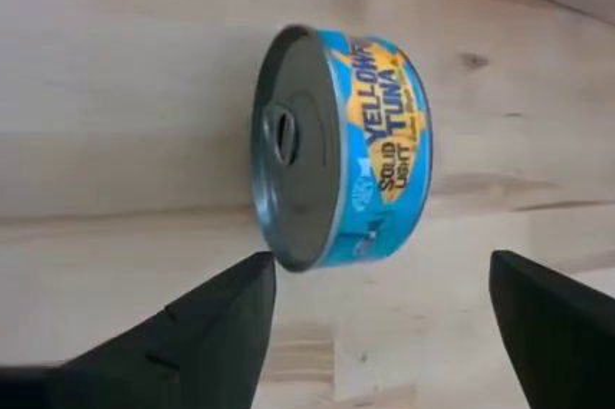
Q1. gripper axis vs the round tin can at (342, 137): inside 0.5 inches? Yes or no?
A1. no

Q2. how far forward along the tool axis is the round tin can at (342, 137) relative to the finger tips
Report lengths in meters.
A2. Estimated 0.027 meters.

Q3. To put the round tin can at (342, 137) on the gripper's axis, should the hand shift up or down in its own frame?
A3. It's up.

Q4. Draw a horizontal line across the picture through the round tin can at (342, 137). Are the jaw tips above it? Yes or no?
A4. No.

